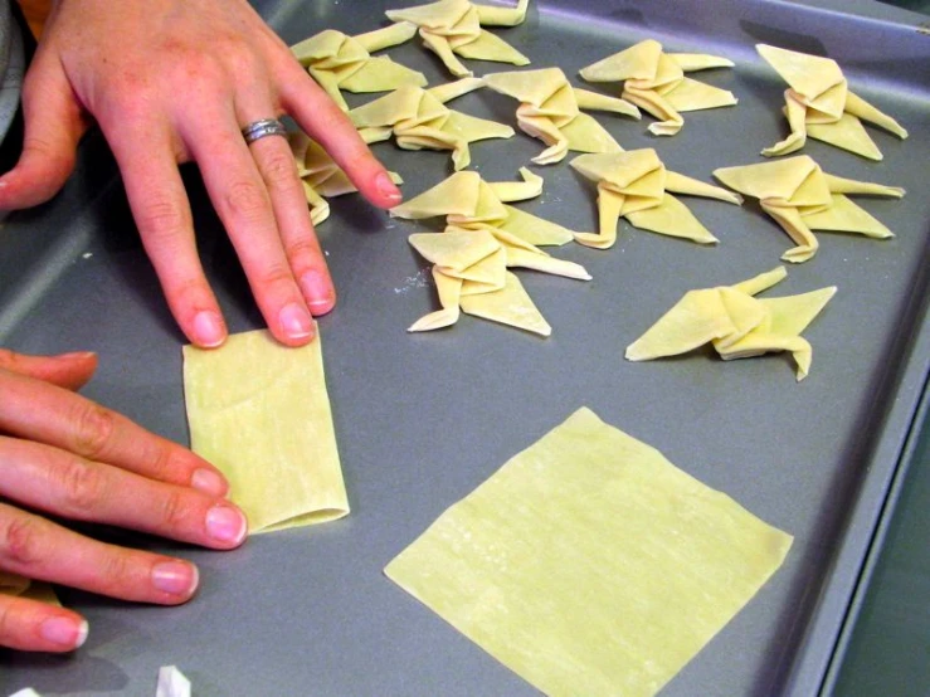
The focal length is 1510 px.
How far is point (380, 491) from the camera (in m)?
0.474
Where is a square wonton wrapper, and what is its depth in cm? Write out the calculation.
Position in the image: (589, 564)
Edge pixels: (385, 571), (785, 552)
Apparent size = √((785 − 385)² + (571 − 552)²) = 400 px
Actual size ≈ 12.0 cm
Distance from the camera = focal length × actual size / apparent size = 1510 × 12.0 / 400 = 45.3 cm
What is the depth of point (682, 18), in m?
0.657
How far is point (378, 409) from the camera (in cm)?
49.7
